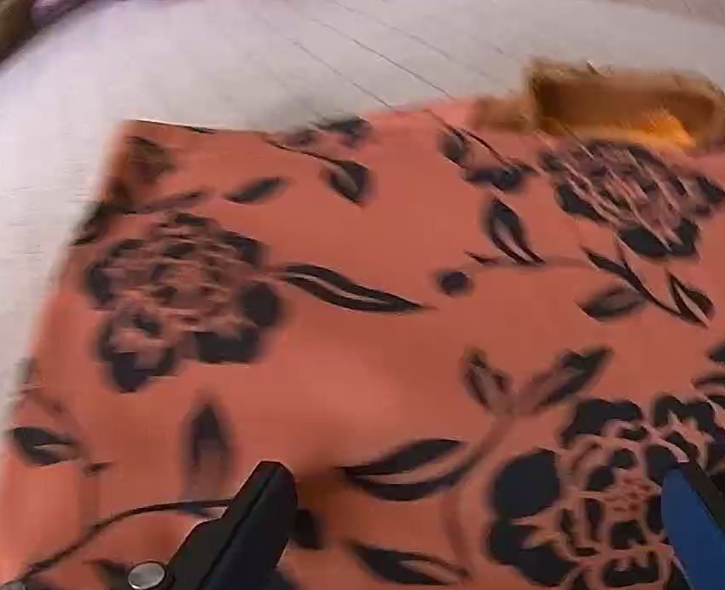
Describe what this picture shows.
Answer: A reddish-orange cloth with a dark floral print lies on a pale surface, with a brown, open-topped object at its far edge and the gripper's fingers at the bottom of the view.
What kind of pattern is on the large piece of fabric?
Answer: Dark flowers and leaves
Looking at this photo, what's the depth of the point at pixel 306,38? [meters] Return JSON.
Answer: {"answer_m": 0.357}
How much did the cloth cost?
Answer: Can't tell from the photo
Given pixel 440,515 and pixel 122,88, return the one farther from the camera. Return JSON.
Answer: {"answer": "pixel 122,88"}
